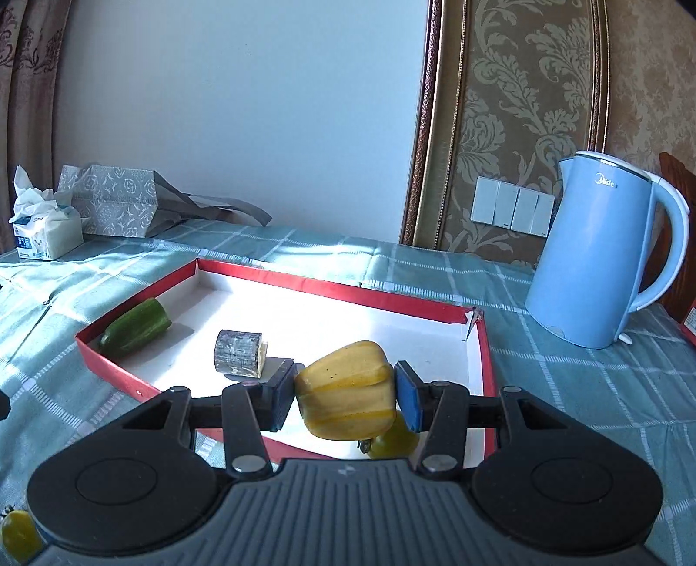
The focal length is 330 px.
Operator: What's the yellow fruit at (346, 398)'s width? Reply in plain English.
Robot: Approximately 3.9 cm.
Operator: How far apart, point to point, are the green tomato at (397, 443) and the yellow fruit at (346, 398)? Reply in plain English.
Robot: About 5.6 cm.
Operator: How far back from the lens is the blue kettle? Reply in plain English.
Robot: Depth: 31.4 cm.
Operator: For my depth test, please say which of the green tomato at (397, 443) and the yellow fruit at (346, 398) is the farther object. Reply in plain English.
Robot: The green tomato, by depth.
